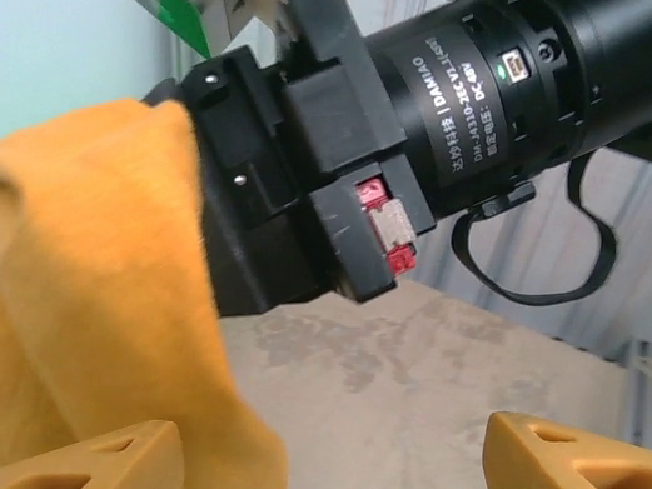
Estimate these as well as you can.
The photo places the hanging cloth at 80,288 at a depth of 89mm.
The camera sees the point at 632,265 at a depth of 568mm.
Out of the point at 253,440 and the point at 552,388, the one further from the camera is the point at 552,388.
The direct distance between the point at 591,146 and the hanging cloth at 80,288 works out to 137mm.
